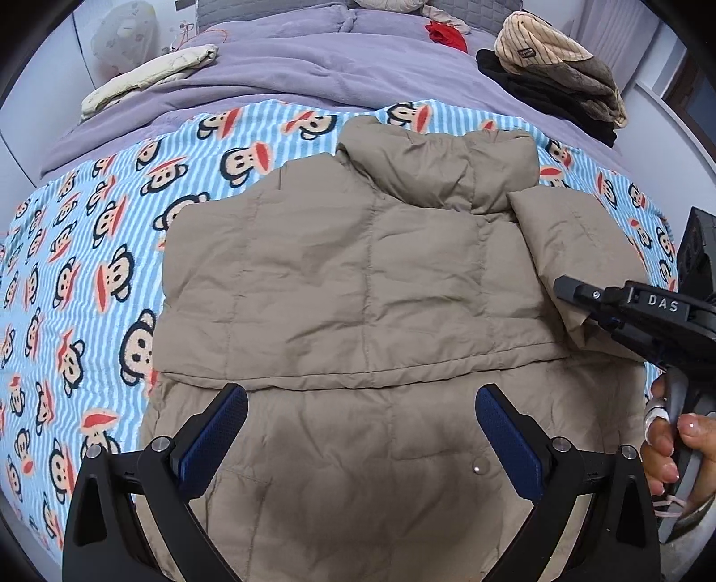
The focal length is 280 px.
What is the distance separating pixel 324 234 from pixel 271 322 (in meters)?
0.080

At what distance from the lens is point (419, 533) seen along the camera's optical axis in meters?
0.136

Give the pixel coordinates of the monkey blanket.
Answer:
[80,277]

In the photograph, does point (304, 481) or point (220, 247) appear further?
point (220, 247)

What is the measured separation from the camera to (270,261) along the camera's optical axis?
0.204 meters

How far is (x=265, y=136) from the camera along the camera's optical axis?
1.040ft

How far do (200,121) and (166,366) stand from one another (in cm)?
37.7

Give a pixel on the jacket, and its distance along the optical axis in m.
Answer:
(349, 277), 0.207 m

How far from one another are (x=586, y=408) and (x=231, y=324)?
0.319 m

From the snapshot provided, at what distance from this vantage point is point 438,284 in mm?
211

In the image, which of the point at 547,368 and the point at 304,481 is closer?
the point at 304,481

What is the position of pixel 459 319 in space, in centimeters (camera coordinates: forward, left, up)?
(20.4, -7.7, -1.1)

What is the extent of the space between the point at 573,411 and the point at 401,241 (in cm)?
22.2

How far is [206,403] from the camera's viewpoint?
0.581ft

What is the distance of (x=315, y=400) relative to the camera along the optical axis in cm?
18.4

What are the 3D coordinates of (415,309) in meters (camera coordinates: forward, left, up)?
(0.204, -0.042, -0.003)

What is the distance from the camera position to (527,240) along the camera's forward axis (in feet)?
0.744

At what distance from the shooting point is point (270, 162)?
0.990ft

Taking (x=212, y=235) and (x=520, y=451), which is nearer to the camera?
(x=520, y=451)
